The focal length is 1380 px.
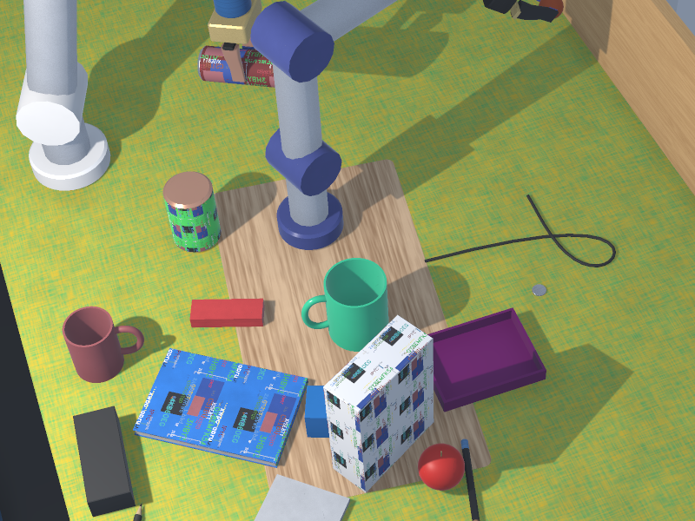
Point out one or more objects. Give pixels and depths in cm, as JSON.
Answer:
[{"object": "block", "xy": [103, 461], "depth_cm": 183.7}, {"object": "mug", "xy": [352, 290], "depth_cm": 200.1}]

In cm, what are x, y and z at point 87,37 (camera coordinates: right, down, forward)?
(-45.8, -39.3, 242.8)

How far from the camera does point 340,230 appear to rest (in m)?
2.10

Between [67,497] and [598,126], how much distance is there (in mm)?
1019

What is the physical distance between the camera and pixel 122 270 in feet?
6.86

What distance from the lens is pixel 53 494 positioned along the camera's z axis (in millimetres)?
2566

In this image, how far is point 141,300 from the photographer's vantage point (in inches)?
80.86

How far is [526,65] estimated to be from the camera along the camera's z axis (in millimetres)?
2325

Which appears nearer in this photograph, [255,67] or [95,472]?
[95,472]

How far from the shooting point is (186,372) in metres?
1.95

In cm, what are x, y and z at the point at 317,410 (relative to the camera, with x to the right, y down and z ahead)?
(-4.0, 20.2, 185.5)

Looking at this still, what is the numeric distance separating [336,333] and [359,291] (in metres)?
0.08

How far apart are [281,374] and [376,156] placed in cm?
44.7

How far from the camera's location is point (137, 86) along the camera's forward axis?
92.27 inches

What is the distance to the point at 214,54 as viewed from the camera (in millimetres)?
2057

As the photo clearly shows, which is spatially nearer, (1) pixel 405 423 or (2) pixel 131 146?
(1) pixel 405 423

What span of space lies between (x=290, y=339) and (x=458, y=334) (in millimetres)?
242

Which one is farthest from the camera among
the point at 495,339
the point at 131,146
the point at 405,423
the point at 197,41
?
the point at 197,41
